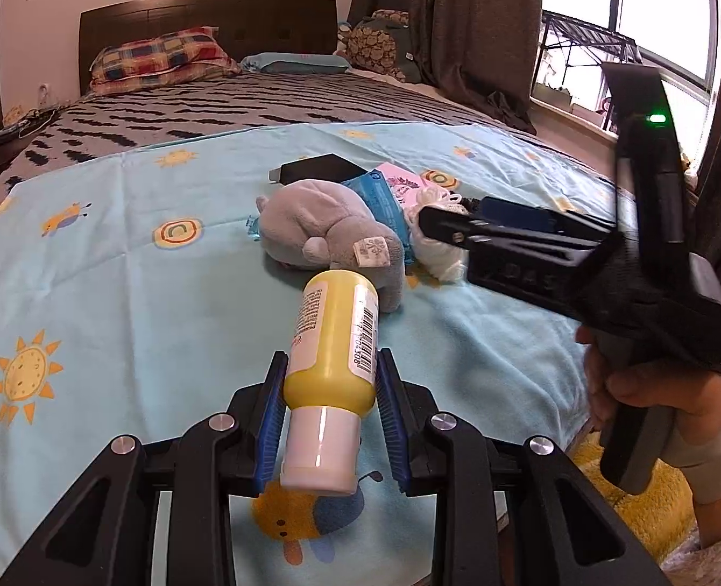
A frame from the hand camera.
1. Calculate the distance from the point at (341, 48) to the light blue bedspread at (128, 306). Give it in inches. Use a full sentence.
A straight line from the point at (341, 48) to the light blue bedspread at (128, 306) would be 80.2 inches long.
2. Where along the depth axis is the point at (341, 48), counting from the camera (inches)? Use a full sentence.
Looking through the camera, the point at (341, 48) is about 62.4 inches away.
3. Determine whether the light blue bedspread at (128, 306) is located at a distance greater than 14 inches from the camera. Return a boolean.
False
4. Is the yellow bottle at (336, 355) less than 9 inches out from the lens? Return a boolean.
True
